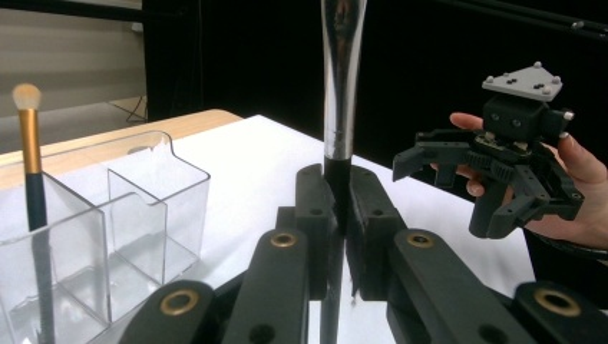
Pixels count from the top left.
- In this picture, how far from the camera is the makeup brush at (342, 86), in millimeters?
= 77
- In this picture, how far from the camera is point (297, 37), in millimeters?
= 1164
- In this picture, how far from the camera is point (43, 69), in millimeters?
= 1269
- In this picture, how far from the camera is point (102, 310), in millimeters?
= 190
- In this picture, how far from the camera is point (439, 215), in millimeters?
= 441
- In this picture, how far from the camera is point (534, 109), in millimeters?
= 258
